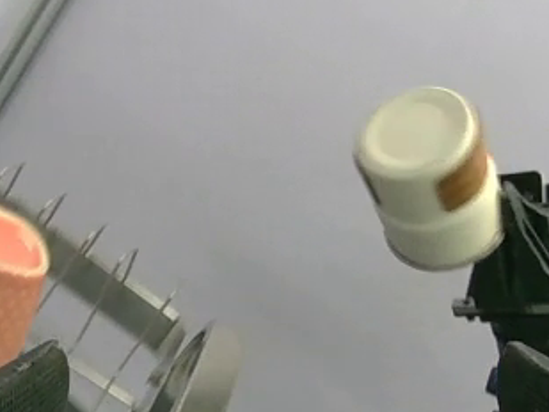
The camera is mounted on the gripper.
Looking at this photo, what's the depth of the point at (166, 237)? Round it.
around 91 centimeters
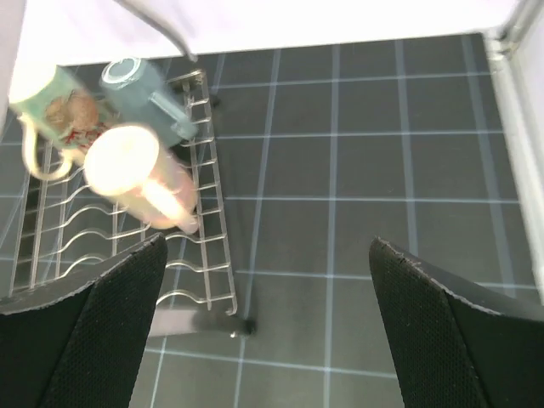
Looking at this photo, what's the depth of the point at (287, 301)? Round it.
around 42 centimeters
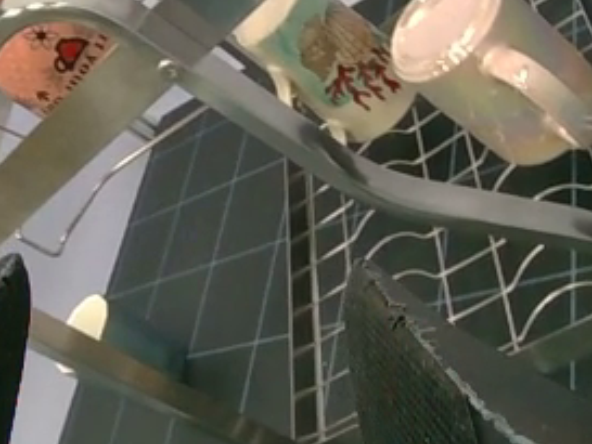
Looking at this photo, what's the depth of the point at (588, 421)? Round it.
around 8 centimeters
